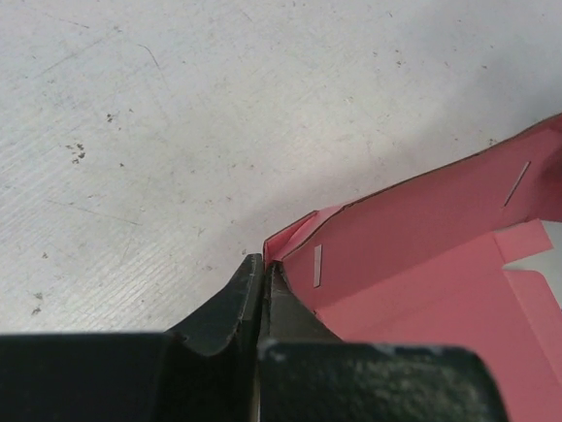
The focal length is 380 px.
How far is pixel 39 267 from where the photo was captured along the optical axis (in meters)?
0.181

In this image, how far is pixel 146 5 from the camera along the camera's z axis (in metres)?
0.233

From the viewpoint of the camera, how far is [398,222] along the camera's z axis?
19.7 centimetres

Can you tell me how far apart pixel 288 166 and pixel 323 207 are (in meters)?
0.031

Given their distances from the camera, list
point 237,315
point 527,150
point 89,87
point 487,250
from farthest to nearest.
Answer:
1. point 487,250
2. point 89,87
3. point 527,150
4. point 237,315

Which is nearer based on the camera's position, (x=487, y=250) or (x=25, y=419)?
(x=25, y=419)

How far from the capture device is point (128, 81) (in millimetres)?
217

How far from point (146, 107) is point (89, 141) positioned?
0.118 ft

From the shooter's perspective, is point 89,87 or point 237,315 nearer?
point 237,315

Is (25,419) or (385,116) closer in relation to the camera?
(25,419)

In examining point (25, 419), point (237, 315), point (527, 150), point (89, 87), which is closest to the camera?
point (25, 419)

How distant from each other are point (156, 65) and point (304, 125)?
0.094 m

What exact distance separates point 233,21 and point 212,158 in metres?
0.095

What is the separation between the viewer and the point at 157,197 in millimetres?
203

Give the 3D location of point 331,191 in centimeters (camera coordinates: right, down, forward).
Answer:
(3.0, -1.1, 22.9)

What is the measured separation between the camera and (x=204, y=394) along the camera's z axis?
0.050m

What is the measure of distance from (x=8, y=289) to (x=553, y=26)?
1.373ft

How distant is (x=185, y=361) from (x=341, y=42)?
0.259 m

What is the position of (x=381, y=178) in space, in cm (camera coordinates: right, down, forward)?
(6.3, -2.0, 23.8)

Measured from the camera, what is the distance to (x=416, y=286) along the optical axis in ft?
0.725

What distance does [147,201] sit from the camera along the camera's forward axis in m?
0.201

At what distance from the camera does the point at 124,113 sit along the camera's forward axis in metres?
0.212

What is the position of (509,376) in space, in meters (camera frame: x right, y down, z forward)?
(0.128, 0.093, 0.210)
